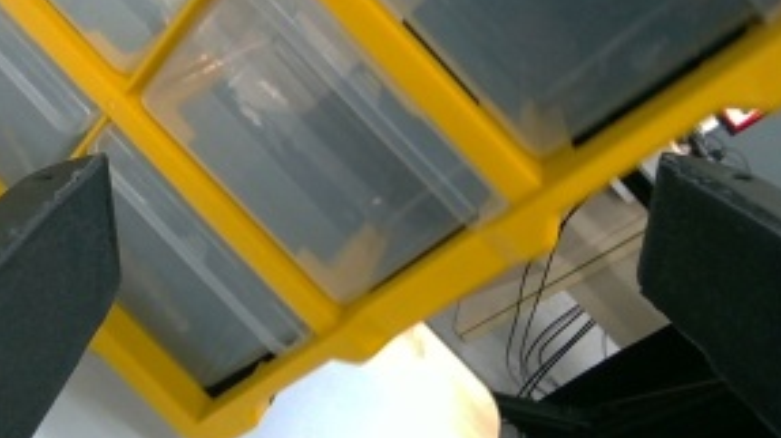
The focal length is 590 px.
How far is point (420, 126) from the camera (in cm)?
18.4
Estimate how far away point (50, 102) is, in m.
0.229
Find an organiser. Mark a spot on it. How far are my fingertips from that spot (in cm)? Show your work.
Where the fingertips would meet: at (374, 175), depth ~ 11.2 cm
Organiser: at (284, 110), depth ~ 20.6 cm
Forward = object depth - fingertip depth = 20.6 - 11.2 = 9.4 cm
Right of the fingertips ~ -2.4 cm
Down from the fingertips ~ -1.7 cm
Distance = sqrt(forward**2 + right**2 + down**2) = sqrt(9.4**2 + (-2.4)**2 + (-1.7)**2) = 9.8 cm
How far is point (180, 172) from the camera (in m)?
0.224
